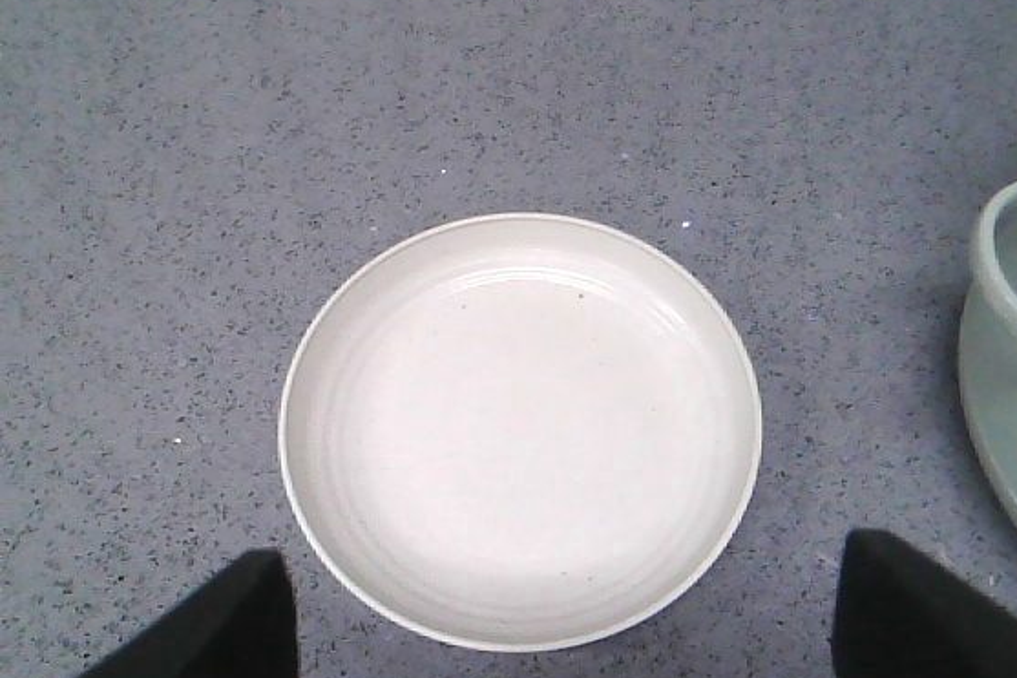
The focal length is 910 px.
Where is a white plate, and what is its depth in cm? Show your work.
Pixel: (521, 432)
Opposite edges: (278, 433), (760, 433)
Size in pixels = 760 − 278 = 482 px
True size ≈ 19.0 cm
Depth = focal length × true size ÷ size in pixels = 910 × 19.0 ÷ 482 = 35.9 cm
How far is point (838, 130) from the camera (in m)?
0.479
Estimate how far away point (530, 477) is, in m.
0.373
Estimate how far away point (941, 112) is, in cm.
48.6
